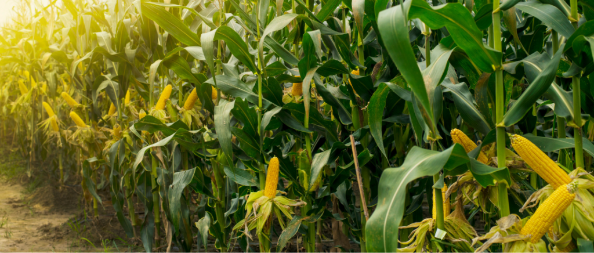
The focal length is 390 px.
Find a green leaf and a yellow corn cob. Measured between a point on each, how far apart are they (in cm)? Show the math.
Green leaf: pixel (533, 91), depth ≈ 91.5 cm
Yellow corn cob: pixel (549, 211), depth ≈ 90.4 cm
Difference across the image ≈ 28.2 cm
Depth difference = 91.5 − 90.4 = 1.1 cm
Total distance = √(difference across the image² + depth difference²) = √(28.2² + 1.1²) = 28.2 cm
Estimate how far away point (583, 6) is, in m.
1.092
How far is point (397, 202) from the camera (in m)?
0.825
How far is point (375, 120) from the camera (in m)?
1.299
